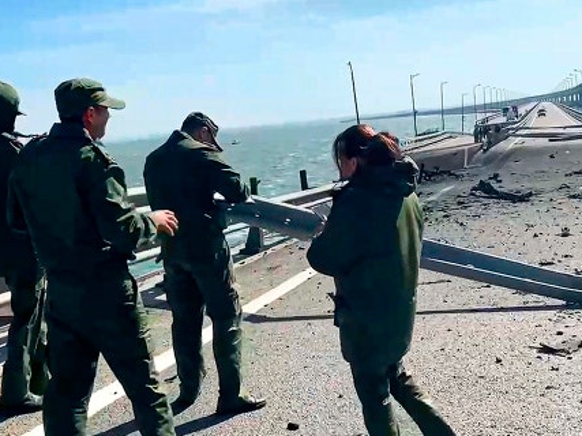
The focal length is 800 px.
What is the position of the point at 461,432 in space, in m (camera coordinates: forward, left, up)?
(4.10, -0.88, -1.11)

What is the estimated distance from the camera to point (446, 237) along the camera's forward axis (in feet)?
37.0

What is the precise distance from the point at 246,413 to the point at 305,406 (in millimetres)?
361

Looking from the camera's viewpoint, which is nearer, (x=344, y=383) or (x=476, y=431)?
(x=476, y=431)

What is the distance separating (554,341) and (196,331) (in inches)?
99.5

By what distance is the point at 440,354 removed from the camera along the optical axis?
18.2ft

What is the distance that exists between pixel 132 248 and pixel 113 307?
11.2 inches

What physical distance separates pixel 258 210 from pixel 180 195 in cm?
222

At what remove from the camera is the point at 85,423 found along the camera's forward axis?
3926mm

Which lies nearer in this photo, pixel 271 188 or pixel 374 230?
pixel 374 230

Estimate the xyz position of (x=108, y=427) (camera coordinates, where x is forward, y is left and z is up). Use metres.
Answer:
(4.68, 1.04, -1.20)

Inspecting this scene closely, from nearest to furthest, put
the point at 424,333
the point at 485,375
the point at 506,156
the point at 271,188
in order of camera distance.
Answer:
the point at 485,375, the point at 424,333, the point at 506,156, the point at 271,188

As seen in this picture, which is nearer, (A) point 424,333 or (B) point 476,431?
(B) point 476,431

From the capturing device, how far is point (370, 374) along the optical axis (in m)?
3.50

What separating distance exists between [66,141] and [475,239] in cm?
821

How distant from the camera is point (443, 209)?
1502cm

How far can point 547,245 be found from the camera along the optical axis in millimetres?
10089

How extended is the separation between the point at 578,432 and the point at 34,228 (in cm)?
283

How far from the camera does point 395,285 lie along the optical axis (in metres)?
3.42

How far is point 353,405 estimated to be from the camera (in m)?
4.65

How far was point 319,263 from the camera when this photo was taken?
3431 mm

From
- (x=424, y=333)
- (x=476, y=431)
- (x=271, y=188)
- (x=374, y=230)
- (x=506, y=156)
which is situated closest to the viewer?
(x=374, y=230)

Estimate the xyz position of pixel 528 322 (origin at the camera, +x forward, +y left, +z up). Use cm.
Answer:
(624, -187, -82)
